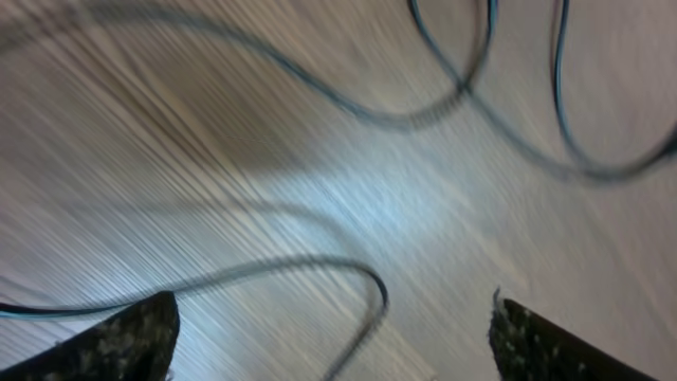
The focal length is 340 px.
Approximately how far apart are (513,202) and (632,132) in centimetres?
13.2

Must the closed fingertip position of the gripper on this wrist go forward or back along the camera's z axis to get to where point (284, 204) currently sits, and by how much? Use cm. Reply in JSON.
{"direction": "forward", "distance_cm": 17.2}

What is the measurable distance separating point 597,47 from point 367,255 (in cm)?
26.5

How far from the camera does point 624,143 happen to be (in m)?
0.315

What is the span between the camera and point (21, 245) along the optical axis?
0.238m

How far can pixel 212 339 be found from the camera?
27.6 cm

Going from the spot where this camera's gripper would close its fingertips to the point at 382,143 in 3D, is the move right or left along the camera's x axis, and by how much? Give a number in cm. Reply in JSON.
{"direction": "right", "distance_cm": 3.5}

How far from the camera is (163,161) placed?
245 millimetres

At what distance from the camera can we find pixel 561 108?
0.970 ft

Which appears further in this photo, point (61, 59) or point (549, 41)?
point (549, 41)

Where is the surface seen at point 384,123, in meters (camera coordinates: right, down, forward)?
(0.035, -0.053, 0.269)

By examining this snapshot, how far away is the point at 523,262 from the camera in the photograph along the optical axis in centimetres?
31.9

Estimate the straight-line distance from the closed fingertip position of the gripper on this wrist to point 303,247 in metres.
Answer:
0.184

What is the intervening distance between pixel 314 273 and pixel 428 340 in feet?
0.423

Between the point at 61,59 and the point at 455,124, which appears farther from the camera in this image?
the point at 455,124

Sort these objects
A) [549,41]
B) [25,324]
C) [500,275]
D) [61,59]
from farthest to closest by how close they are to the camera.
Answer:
1. [500,275]
2. [549,41]
3. [25,324]
4. [61,59]

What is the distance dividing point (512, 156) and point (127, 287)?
0.328 metres

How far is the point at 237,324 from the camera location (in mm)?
278

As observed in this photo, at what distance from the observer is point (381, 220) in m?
0.284

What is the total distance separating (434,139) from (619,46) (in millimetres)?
186

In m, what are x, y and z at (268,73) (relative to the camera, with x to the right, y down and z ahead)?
(-0.052, -0.085, 0.247)

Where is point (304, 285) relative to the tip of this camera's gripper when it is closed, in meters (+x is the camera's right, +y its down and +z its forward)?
(-0.028, 0.043, 0.187)

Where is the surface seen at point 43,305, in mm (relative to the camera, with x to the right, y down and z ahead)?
(-216, 83, 248)

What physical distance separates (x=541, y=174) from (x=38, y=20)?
39.2 cm

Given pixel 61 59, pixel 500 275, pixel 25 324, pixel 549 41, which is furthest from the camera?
pixel 500 275

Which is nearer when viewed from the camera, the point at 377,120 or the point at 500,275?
the point at 377,120

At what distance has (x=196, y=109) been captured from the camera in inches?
9.55
